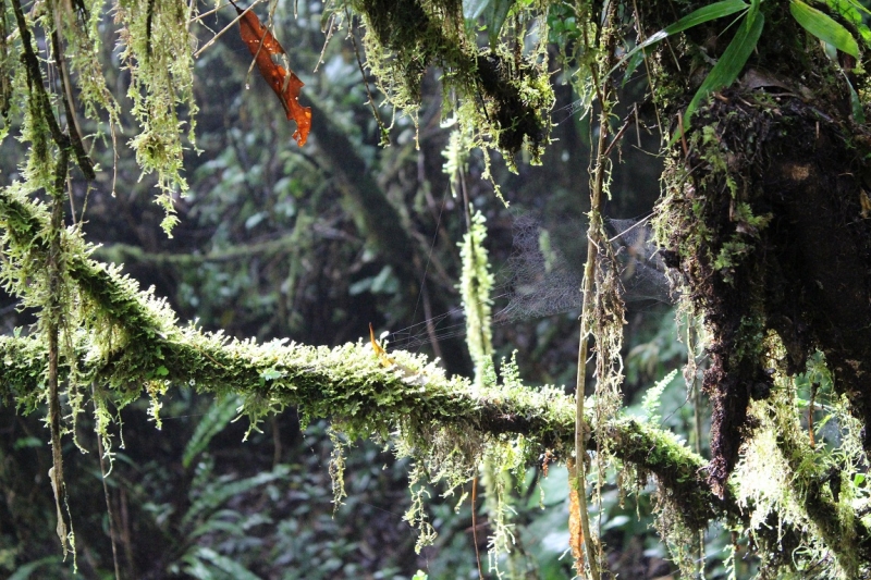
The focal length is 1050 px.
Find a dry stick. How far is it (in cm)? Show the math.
Pixel: (52, 341)
Edge pixels: (65, 148), (65, 556)
Size in the image = 556 - 148 = 408 px
True size: about 40.4 cm
Distance from the camera = focal length * true size / size in the image = 1050 * 40.4 / 408 = 104.0 cm
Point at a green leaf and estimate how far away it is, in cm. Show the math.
Pixel: (728, 62)
Edge pixels: (684, 125), (763, 15)
Size in the image = sqrt((763 - 684)^2 + (125 - 15)^2) = 135 px
True size: about 12.1 cm
Distance from the camera = focal length * true size / size in the image = 1050 * 12.1 / 135 = 94.1 cm
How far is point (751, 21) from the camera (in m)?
0.920
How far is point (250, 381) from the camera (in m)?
1.109
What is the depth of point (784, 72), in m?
0.963
